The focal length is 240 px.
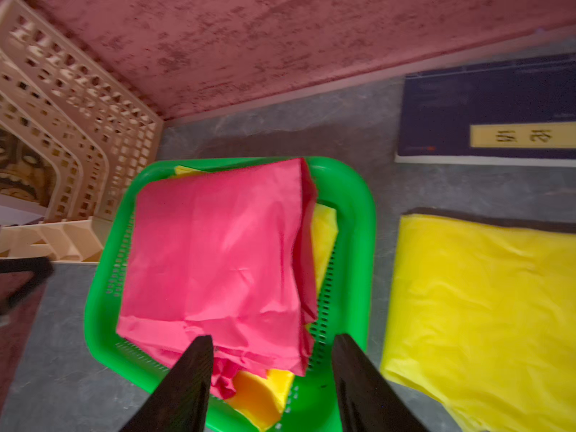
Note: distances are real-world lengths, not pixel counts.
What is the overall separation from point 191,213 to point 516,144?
385mm

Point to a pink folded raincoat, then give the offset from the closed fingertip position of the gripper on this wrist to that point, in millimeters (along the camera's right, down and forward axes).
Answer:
(219, 254), offset (-71, -9, 172)

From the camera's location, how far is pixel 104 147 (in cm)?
42.0

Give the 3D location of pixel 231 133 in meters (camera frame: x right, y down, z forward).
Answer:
(-0.116, -0.156, 0.482)

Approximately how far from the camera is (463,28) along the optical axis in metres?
0.350

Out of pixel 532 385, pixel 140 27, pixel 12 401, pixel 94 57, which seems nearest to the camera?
pixel 532 385

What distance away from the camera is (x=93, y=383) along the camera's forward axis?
1.355ft

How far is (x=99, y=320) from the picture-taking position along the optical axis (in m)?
0.329

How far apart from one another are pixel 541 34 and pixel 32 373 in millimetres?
1040

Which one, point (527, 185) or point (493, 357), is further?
point (527, 185)

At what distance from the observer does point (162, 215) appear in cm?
31.3

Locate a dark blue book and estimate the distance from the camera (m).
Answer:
(500,112), 0.311 m

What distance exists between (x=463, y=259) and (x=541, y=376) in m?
0.105

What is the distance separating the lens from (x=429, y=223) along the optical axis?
11.72 inches

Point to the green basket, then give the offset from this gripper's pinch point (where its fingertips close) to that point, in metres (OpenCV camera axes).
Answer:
[358,224], offset (0.076, -0.042, 0.153)

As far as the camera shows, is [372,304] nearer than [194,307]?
No

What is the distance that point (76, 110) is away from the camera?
38.0 centimetres

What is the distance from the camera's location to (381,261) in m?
0.316

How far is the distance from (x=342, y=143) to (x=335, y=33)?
148mm

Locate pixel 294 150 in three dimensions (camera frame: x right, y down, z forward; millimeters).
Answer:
(10, -105, 416)
